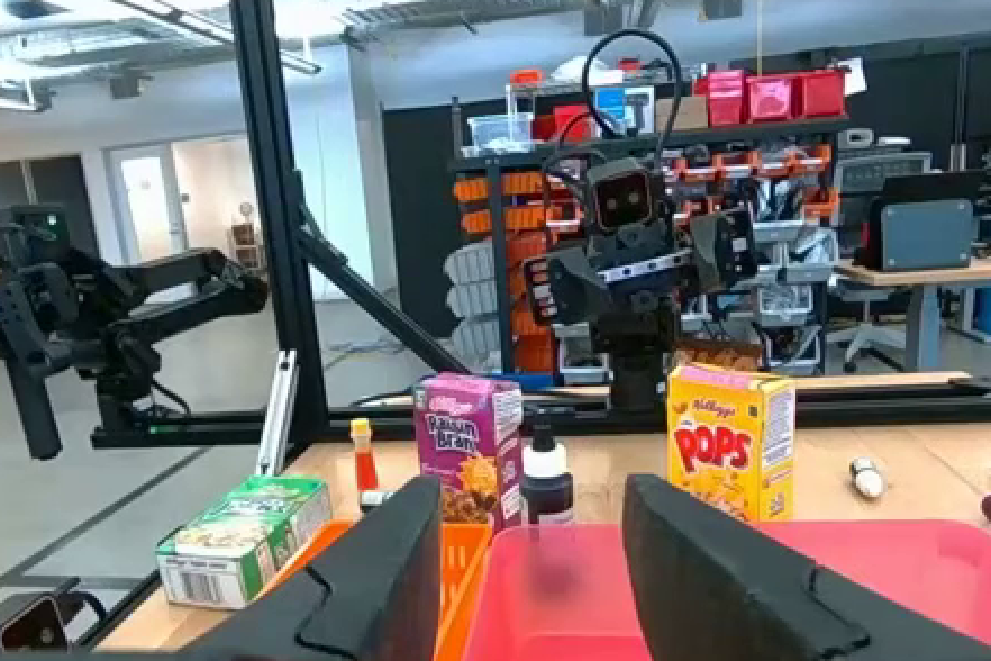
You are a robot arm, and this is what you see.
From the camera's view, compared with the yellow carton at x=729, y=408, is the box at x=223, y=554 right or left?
left
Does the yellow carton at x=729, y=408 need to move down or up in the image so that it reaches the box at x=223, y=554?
down
